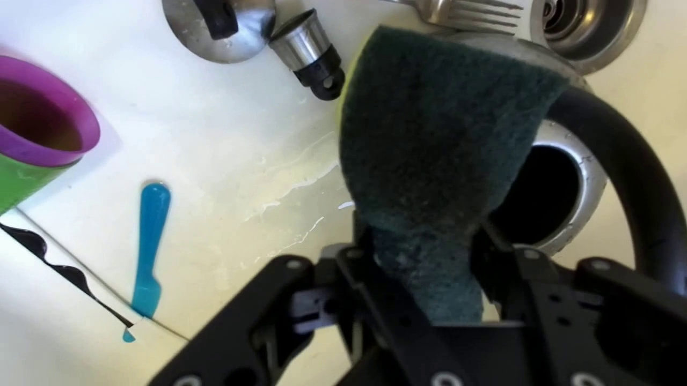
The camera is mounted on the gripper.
Prompt: Please work out how wide the small metal cup located at (305,49) is. In cm, please. Leave out the unit.
Response: 3.6

Prompt: Say which is nearer to the lens: the black knob located at (219,20) or the sponge located at (439,128).
Response: sponge

Prompt: Is it the small metal cup located at (305,49) or the blue knife located at (153,246) that's closer to the camera?
Response: small metal cup

